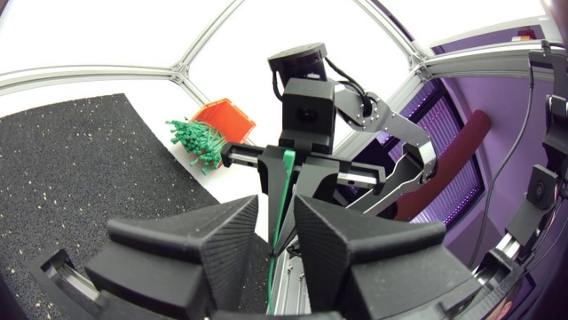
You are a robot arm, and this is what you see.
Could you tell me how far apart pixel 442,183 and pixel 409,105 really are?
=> 44.3 inches
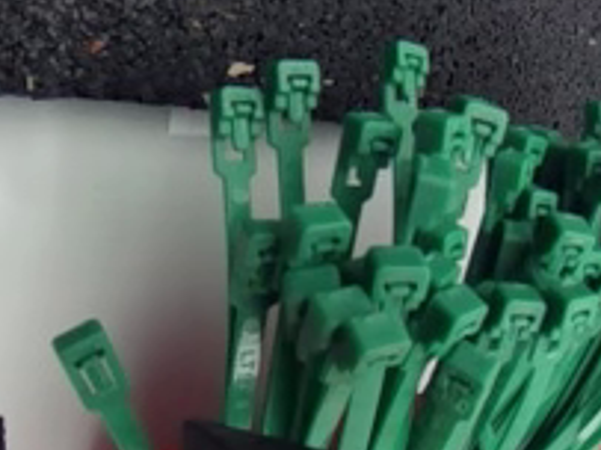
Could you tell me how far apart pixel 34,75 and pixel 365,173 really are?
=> 2.8 inches
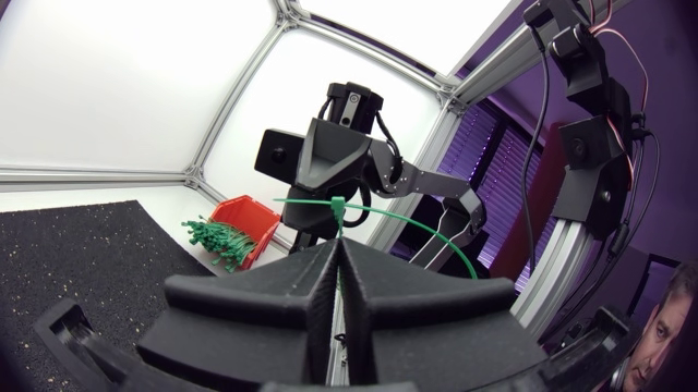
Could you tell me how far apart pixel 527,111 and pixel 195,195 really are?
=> 118.5 inches
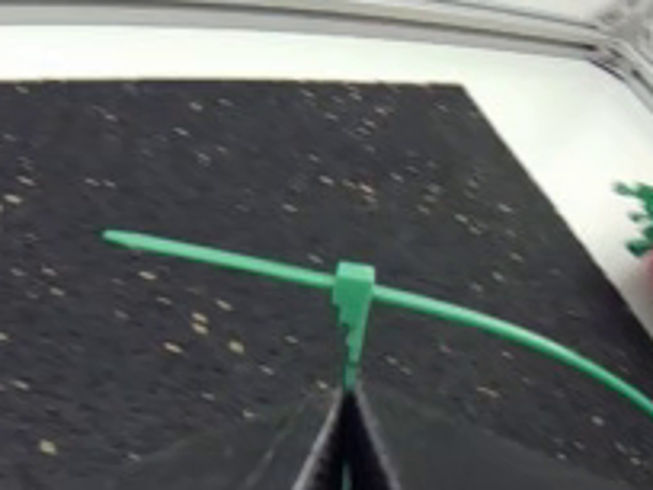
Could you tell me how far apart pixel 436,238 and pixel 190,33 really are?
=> 9.9 inches
